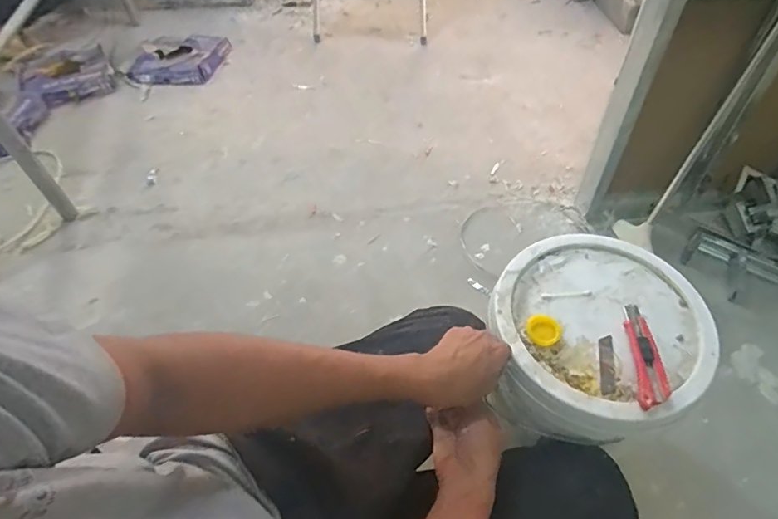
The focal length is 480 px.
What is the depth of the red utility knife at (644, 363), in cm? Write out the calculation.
Opposite edges: (630, 304), (655, 405)
Real span across the line of sight: about 13.2 cm
Span in the image = sqrt((655 - 630)^2 + (405 - 304)^2) = 104 px
Depth = focal length * real span / span in the image = 480 * 13.2 / 104 = 60.9 cm
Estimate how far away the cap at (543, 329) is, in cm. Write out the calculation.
Opposite edges: (524, 330), (562, 330)
Real span across the line of sight: about 5.0 cm
Span in the image = 562 - 524 = 38 px
Depth = focal length * real span / span in the image = 480 * 5.0 / 38 = 63.2 cm
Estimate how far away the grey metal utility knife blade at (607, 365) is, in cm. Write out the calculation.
Opposite edges: (605, 335), (608, 395)
Real span across the line of sight: about 7.6 cm
Span in the image = sqrt((608 - 605)^2 + (395 - 335)^2) = 60 px
Depth = focal length * real span / span in the image = 480 * 7.6 / 60 = 60.8 cm
